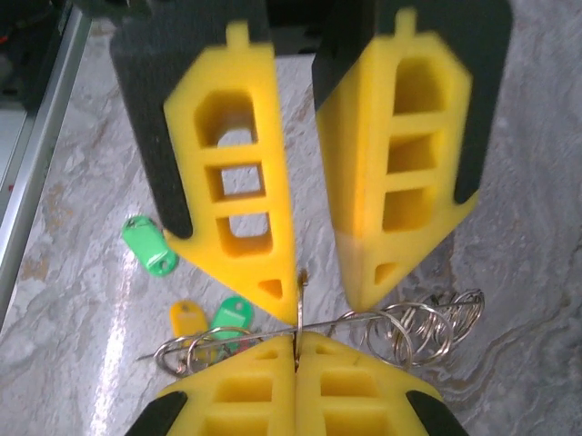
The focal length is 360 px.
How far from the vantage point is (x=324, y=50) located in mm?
97

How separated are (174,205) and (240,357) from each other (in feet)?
0.121

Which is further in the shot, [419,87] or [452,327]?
[452,327]

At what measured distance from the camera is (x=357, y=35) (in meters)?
0.067

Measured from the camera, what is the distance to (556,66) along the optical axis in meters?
0.329

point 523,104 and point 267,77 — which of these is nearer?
point 267,77

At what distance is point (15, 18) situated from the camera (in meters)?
0.287

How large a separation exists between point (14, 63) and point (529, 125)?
43.6 cm

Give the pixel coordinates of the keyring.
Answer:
(405, 325)

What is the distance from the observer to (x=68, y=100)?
28.9cm

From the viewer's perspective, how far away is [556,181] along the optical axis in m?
0.286

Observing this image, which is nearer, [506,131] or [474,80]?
[474,80]

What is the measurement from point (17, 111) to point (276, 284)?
0.312 meters

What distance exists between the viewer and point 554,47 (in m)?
0.338

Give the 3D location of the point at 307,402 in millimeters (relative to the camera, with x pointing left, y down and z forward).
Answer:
(-3, 32, 60)

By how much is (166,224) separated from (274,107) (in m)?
0.030

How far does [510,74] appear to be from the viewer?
1.060 feet

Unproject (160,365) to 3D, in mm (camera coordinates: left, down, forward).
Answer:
(83, 93, 221)
